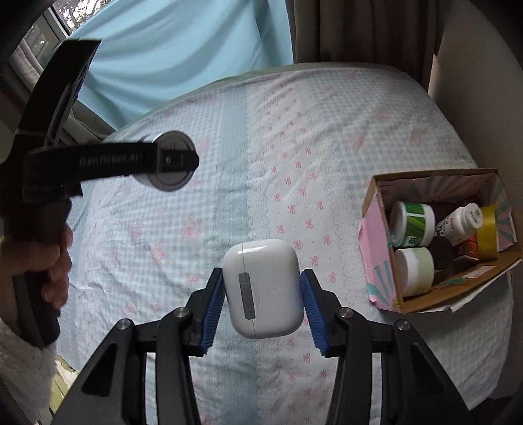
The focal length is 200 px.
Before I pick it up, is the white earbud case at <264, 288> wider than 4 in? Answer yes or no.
No.
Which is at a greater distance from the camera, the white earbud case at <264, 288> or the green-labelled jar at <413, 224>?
the green-labelled jar
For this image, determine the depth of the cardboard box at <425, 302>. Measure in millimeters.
Approximately 158 mm.
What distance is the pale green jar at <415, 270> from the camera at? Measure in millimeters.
It's about 194 mm away.
